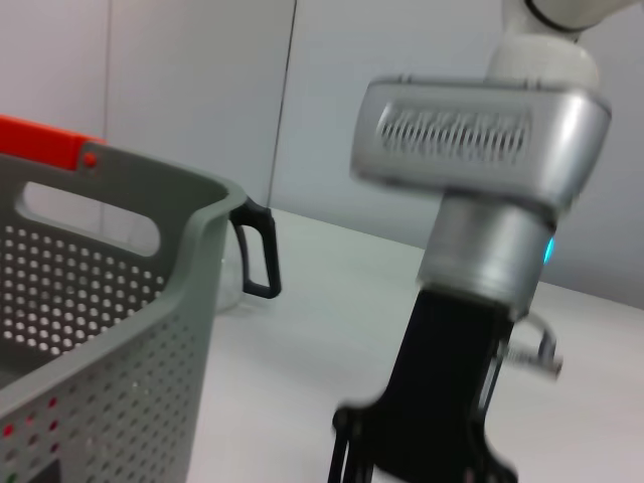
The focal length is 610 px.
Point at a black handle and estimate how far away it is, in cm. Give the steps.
Position in the image: (252, 215)
Edge pixels: (247, 198), (267, 298)
Apparent size = sqrt((267 - 247)^2 + (298 - 198)^2) = 102 px
Physical size: about 10.7 cm
Distance from the camera = focal length * physical size / apparent size = 610 * 10.7 / 102 = 64.0 cm
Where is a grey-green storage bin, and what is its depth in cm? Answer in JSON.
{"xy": [65, 277], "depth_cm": 41.9}
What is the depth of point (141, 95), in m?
0.641
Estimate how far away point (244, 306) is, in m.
0.640
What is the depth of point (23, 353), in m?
0.446
